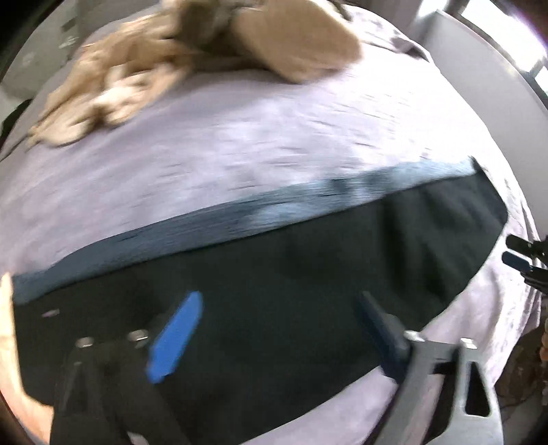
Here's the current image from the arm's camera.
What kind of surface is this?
A pale lilac fabric cover
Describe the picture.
A black garment with a grey-blue waistband lies spread on pale lilac fabric, with beige cloth at the top and dark gripper fingers in the foreground.
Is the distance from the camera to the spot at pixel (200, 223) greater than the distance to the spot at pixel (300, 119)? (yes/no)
no
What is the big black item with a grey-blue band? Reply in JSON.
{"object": "garment"}
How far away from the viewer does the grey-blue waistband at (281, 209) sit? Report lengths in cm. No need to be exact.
18
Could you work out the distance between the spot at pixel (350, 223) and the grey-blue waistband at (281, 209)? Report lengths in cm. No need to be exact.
6
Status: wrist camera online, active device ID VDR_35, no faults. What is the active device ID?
VDR_35
